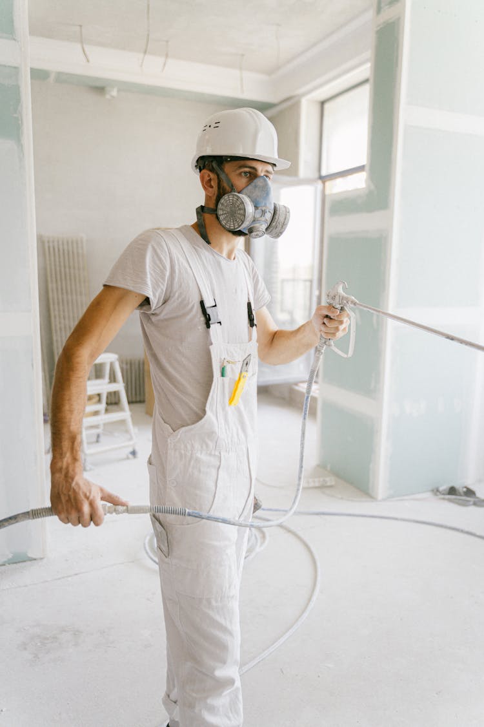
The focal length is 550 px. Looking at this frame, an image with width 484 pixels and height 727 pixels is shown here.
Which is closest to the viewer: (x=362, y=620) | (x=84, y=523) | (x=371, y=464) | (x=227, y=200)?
(x=84, y=523)

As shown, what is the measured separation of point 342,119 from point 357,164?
0.54 m

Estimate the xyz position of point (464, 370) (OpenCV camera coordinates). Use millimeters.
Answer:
(1465, 47, 3617)

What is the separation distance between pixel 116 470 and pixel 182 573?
2744 millimetres

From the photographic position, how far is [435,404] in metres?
3.55

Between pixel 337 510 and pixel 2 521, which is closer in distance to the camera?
pixel 2 521

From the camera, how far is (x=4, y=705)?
178 centimetres

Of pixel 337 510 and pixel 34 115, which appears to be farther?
pixel 34 115

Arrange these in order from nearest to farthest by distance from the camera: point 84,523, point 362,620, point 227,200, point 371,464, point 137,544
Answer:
point 84,523, point 227,200, point 362,620, point 137,544, point 371,464

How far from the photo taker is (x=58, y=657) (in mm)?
2006

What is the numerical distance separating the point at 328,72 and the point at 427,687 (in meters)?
4.88

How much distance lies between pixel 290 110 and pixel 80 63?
213 cm

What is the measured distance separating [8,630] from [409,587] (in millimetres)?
1709

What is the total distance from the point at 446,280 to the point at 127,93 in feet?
13.2

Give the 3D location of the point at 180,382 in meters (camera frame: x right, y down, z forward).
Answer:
(-0.16, 0.05, 1.43)

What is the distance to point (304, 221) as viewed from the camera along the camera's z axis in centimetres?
574

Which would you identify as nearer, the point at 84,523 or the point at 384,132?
the point at 84,523

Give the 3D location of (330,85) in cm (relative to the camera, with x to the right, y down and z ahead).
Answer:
(84, -263, 523)

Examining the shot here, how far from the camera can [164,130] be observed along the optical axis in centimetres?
588

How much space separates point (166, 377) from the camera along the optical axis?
1444mm

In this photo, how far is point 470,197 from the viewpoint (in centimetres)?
344

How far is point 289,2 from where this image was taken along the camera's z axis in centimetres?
414

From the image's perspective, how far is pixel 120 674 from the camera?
6.29 feet
